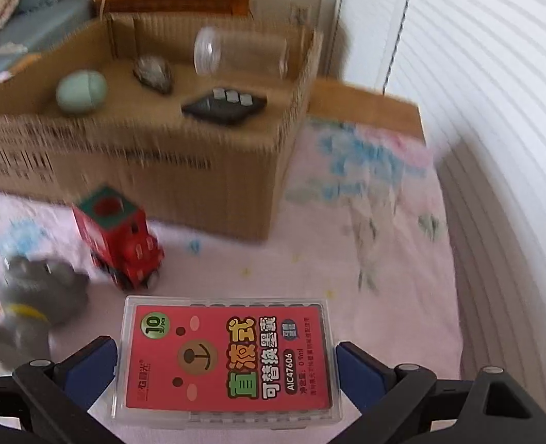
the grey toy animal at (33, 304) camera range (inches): 6.7
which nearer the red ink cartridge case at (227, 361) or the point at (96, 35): red ink cartridge case at (227, 361)
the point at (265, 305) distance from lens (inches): 5.8
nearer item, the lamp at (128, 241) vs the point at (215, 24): not found
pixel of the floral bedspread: (368, 263)
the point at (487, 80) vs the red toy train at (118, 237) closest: red toy train at (118, 237)
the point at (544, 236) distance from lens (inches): 11.9
